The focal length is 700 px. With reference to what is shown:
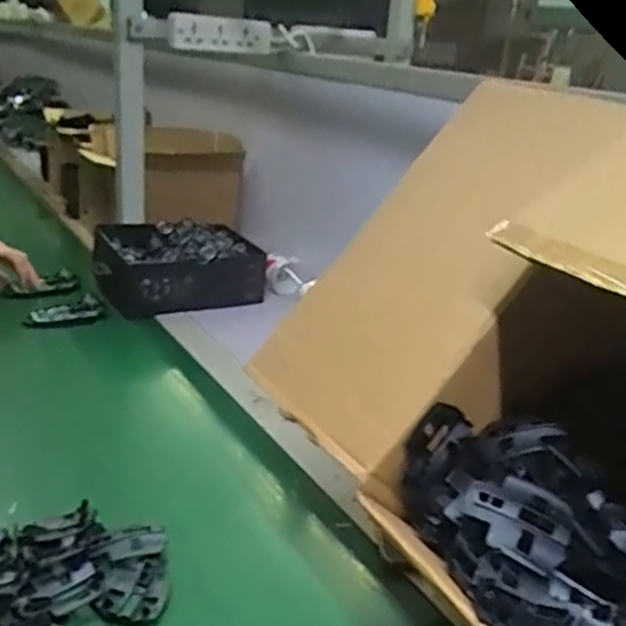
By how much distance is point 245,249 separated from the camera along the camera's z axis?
1.14 m

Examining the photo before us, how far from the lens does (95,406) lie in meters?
1.01

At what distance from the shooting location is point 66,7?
1.83m

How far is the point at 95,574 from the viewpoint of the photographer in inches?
22.47

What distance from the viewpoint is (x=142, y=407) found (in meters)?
1.05

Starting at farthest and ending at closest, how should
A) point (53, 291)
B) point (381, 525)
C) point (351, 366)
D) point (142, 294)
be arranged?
point (53, 291) → point (142, 294) → point (351, 366) → point (381, 525)

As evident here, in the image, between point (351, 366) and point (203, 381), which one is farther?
point (203, 381)

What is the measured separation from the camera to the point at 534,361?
0.57 meters

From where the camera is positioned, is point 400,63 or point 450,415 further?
point 400,63

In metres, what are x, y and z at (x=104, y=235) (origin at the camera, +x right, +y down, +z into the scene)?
(-0.317, -0.119, 1.079)

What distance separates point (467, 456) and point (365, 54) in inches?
36.35

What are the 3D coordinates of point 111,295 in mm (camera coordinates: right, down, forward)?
(-291, -26, 1026)

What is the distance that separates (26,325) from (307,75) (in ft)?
1.96

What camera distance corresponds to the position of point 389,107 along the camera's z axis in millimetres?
1311

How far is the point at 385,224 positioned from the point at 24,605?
0.42 metres

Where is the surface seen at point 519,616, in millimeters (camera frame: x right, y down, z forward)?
(118, 173, 400)

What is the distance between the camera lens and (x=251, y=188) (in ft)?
4.28

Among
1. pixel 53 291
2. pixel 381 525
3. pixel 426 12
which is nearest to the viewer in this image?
pixel 381 525

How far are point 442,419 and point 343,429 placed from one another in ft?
0.80

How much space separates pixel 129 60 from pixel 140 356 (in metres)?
0.42

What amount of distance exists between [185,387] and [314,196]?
0.48 m

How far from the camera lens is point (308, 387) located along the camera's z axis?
0.68 m

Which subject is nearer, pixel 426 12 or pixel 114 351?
pixel 114 351
